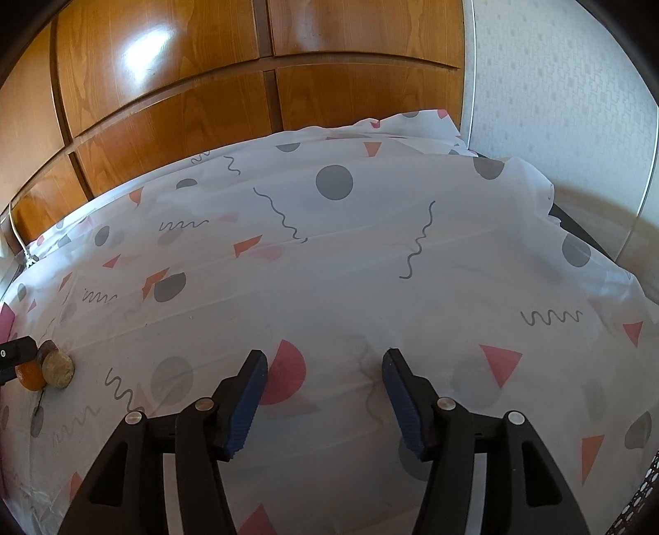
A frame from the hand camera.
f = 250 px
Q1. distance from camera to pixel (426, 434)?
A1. 6.2 cm.

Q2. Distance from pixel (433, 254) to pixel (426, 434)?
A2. 13.3 cm.

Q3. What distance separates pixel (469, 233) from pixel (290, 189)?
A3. 15.5 cm.

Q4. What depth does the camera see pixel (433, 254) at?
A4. 16.7 cm.

